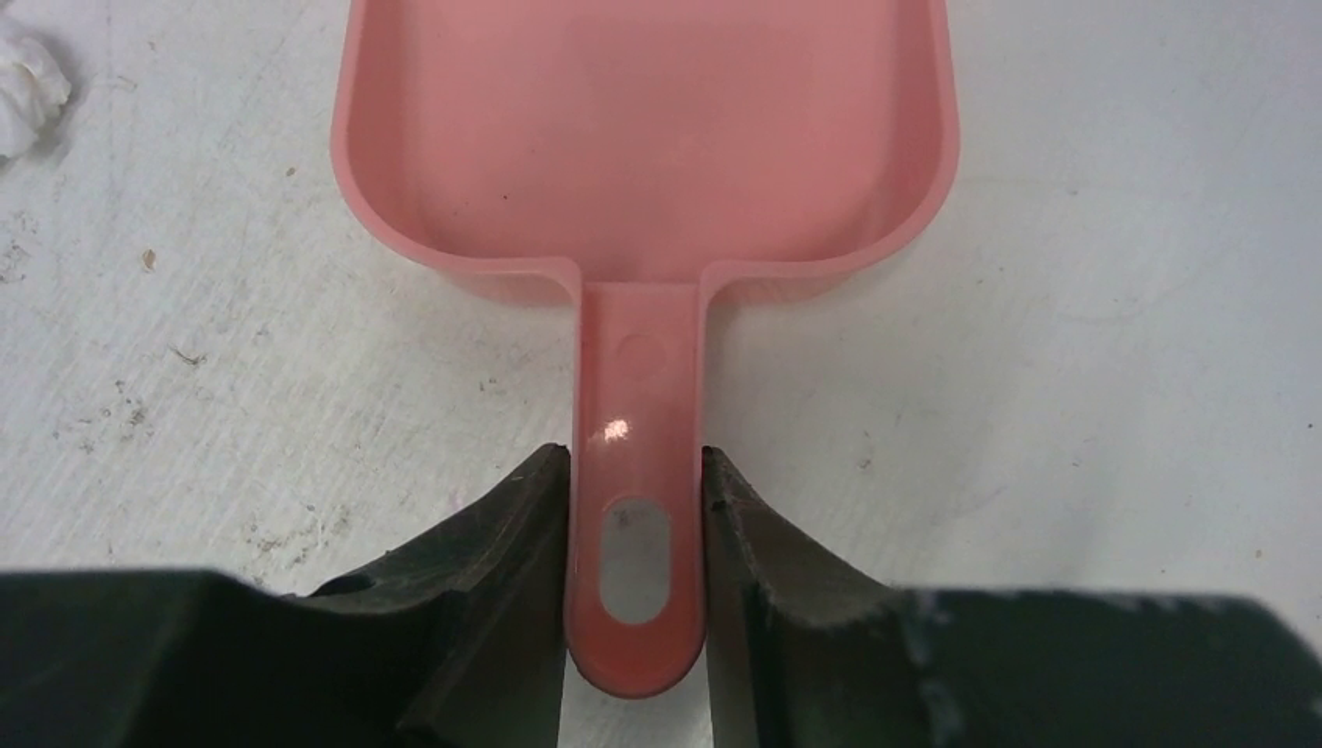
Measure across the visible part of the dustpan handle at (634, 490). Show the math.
Physical span ≈ 7.5 cm
Endpoints: (634, 284), (634, 697)
Apparent span = 697 − 284 = 413 px
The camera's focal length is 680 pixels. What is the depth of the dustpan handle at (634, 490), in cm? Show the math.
Distance = focal length × physical span ÷ apparent span = 680 × 7.5 ÷ 413 = 12.3 cm
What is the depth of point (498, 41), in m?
0.18
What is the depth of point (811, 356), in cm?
16.9
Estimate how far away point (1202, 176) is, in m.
0.17
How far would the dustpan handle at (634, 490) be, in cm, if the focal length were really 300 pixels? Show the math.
Distance = focal length × physical span ÷ apparent span = 300 × 7.5 ÷ 413 = 5.4 cm
